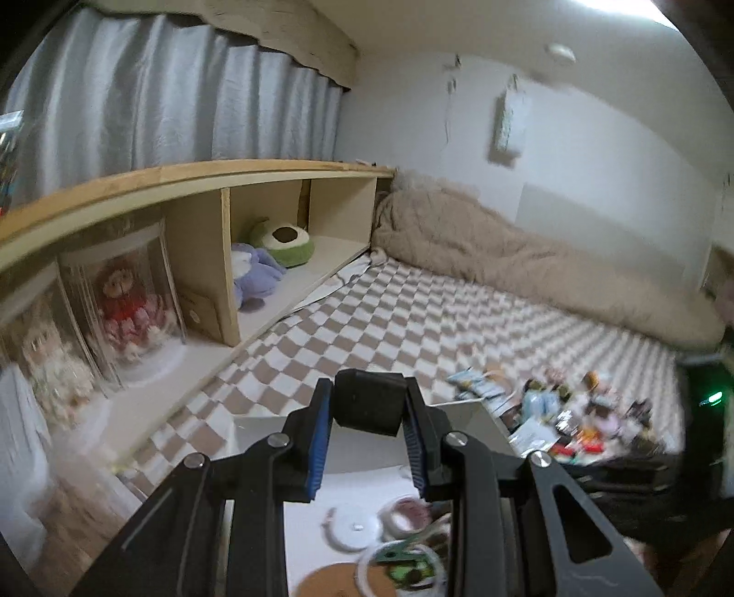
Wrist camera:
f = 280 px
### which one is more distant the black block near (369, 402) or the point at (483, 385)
I think the point at (483, 385).

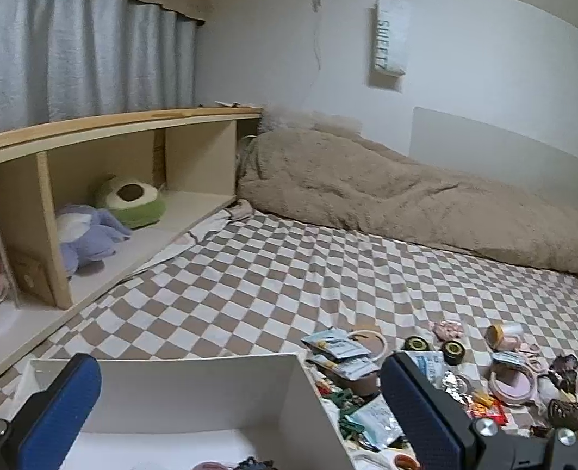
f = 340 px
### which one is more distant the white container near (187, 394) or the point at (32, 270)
I think the point at (32, 270).

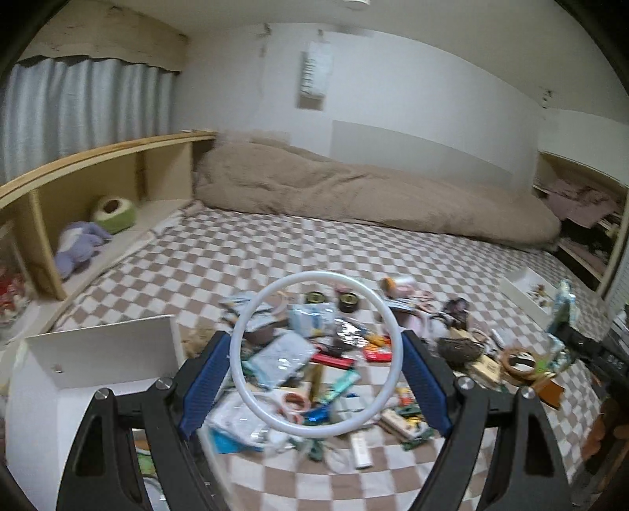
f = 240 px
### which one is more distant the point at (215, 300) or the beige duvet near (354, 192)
I think the beige duvet near (354, 192).

